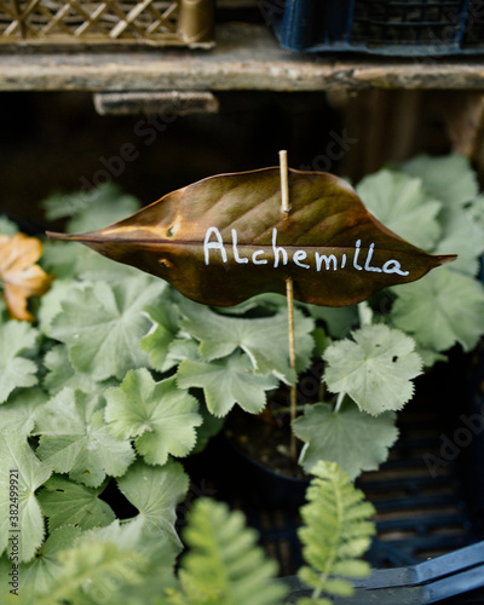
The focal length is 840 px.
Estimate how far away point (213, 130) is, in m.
0.727
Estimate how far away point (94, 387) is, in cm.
51.1
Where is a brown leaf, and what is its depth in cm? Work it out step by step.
Location: (263, 241)
Endpoints: (49, 234), (451, 255)
Apparent span = sqrt((451 - 49)^2 + (255 - 234)^2) = 403 px
True span ≈ 21.2 cm
Depth = focal length * true span / apparent span = 840 * 21.2 / 403 = 44.2 cm
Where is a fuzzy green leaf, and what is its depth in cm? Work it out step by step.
Location: (334, 531)
Endpoints: (334, 462), (334, 594)
Apparent span = 594 - 462 = 132 px
True span ≈ 5.7 cm
Depth = focal length * true span / apparent span = 840 * 5.7 / 132 = 36.3 cm
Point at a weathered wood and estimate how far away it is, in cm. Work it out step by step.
Location: (155, 102)
Endpoints: (94, 103), (218, 102)
Apparent span = sqrt((218 - 94)^2 + (103 - 102)^2) = 124 px
True span ≈ 8.0 cm
Depth = focal length * true span / apparent span = 840 * 8.0 / 124 = 54.2 cm
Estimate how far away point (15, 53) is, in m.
0.551
